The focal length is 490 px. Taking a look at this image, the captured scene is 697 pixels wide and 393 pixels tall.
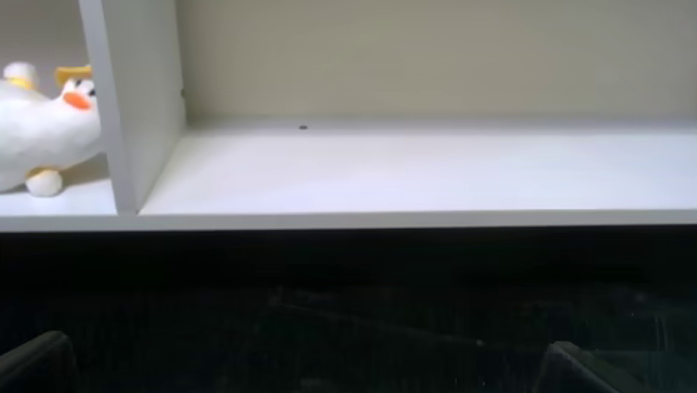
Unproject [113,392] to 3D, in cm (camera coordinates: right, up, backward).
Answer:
(-14.7, -12.3, -29.1)

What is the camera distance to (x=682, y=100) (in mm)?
506

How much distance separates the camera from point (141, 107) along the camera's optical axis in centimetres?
32.1

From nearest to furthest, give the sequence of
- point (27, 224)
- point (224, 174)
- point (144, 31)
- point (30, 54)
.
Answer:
point (27, 224) → point (144, 31) → point (224, 174) → point (30, 54)

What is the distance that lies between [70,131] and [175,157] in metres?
0.09

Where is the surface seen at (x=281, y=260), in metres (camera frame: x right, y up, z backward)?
(-0.059, -0.056, -0.420)

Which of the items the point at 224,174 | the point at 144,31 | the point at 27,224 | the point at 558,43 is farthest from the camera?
the point at 558,43

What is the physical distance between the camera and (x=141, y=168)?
1.059 ft

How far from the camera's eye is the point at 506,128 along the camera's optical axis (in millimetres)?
468

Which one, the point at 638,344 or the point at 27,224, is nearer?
the point at 27,224

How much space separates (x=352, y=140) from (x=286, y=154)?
65 millimetres

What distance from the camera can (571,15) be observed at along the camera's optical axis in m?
0.46

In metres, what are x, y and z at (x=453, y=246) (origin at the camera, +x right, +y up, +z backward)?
(0.093, -0.046, -0.448)

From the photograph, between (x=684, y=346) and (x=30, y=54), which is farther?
(x=30, y=54)

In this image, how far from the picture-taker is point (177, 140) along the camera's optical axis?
0.41 m

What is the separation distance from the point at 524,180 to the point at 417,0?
0.19 meters

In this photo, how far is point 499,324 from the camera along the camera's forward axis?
361 mm

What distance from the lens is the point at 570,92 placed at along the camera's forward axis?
0.49 metres

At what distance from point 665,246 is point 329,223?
1.059 ft

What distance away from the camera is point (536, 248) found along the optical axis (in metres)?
0.45

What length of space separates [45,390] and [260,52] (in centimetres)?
40.5

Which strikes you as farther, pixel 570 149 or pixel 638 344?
pixel 570 149

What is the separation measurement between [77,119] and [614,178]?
387mm
